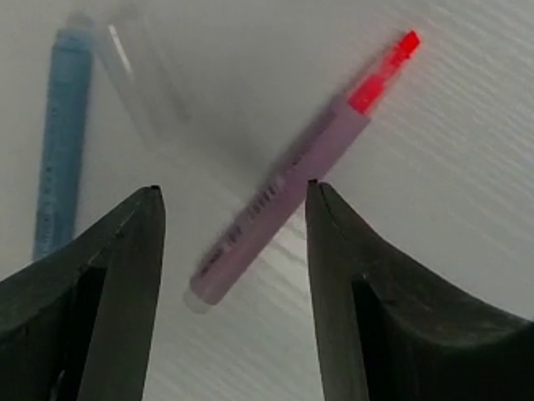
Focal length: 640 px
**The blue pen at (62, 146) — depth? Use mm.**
~200 millimetres

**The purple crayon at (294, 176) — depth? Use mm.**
~188 millimetres

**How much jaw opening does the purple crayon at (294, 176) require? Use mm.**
~13 millimetres

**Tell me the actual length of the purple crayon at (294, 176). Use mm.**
~105 millimetres

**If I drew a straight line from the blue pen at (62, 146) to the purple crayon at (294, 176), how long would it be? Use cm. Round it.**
~7 centimetres

